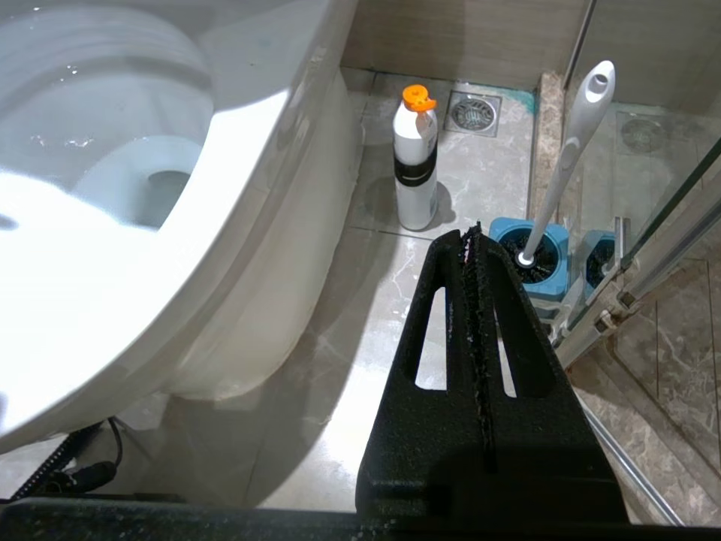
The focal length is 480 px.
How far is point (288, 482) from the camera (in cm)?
64.6
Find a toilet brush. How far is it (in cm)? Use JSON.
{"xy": [532, 241], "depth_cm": 54.8}
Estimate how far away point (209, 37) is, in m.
0.426
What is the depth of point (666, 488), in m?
0.585
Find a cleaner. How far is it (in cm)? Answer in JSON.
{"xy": [416, 121], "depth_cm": 58.3}
